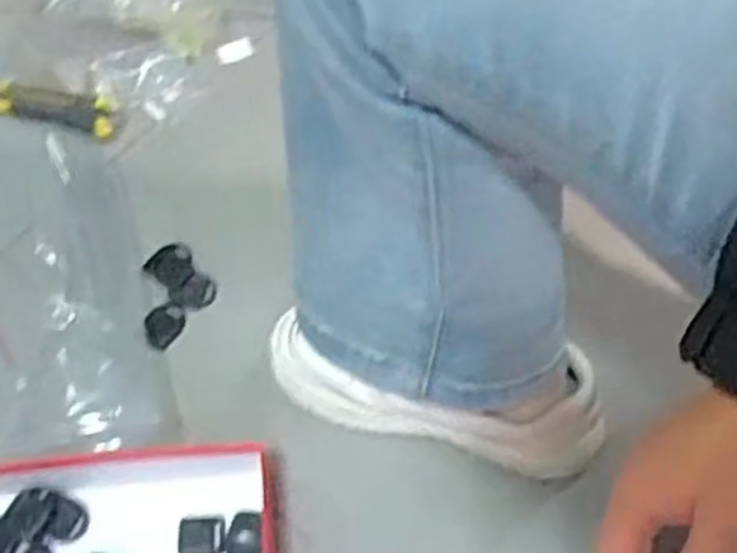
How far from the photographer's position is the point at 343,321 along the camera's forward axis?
1.737 feet

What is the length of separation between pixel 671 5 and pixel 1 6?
0.712 m

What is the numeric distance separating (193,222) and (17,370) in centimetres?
20.9

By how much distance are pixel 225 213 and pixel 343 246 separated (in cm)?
32.4

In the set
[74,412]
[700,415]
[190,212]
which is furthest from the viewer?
[190,212]

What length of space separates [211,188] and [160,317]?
152mm

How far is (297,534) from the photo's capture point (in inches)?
24.25

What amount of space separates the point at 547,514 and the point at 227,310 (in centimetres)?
32.4

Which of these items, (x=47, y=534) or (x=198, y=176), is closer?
(x=47, y=534)

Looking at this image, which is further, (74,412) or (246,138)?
(246,138)

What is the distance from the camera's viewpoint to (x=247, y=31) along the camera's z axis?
2.776 ft

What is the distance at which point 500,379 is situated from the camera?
52.3cm

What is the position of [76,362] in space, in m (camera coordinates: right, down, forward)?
(-0.214, 0.063, 0.628)

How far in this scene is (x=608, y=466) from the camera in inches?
24.44

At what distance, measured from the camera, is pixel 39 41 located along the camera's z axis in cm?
81.1

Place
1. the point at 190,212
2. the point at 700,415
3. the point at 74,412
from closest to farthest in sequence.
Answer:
the point at 700,415
the point at 74,412
the point at 190,212

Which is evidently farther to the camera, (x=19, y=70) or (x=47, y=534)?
(x=19, y=70)

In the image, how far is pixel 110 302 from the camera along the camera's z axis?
672 millimetres

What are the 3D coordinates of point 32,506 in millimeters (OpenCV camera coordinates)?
(-242, 166, 616)

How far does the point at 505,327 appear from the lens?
0.498 meters

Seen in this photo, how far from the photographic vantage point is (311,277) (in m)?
0.524

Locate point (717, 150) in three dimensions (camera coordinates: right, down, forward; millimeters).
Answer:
(127, -46, 318)

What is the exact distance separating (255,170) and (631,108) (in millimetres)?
535
